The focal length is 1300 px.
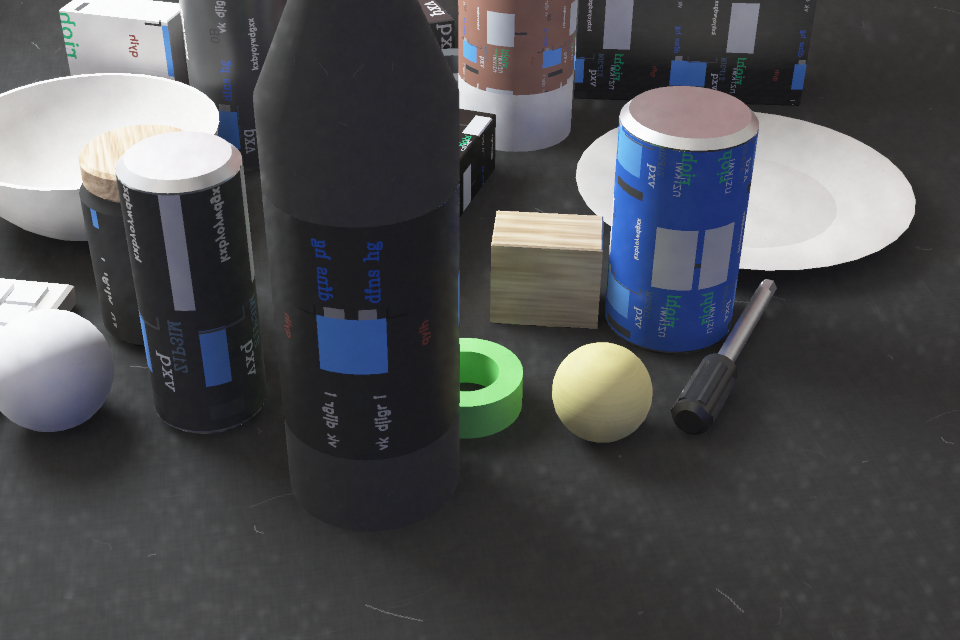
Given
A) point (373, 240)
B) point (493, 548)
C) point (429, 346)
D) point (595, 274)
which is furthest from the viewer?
point (595, 274)

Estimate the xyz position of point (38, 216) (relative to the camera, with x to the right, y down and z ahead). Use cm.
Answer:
(-23.8, -5.6, 70.1)

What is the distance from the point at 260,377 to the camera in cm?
61.0

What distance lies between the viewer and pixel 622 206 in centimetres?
63.1

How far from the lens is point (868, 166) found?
80.6 cm

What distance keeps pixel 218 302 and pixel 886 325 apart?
350 millimetres

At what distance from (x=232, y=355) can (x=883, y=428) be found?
0.306m

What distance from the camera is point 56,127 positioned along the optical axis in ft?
2.640

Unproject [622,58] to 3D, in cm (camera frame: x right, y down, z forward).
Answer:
(9.8, -18.1, 89.7)

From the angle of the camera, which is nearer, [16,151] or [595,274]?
[595,274]

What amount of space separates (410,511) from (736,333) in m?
0.202

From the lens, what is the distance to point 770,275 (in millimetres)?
726

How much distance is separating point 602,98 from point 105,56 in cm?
33.6

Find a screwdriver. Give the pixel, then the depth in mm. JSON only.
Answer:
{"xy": [718, 370], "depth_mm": 618}

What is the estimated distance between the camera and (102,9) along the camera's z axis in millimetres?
804

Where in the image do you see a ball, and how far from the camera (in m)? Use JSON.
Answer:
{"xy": [602, 392], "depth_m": 0.575}

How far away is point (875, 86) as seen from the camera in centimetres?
93.8

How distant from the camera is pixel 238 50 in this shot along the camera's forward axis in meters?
0.772

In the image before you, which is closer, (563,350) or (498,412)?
(498,412)
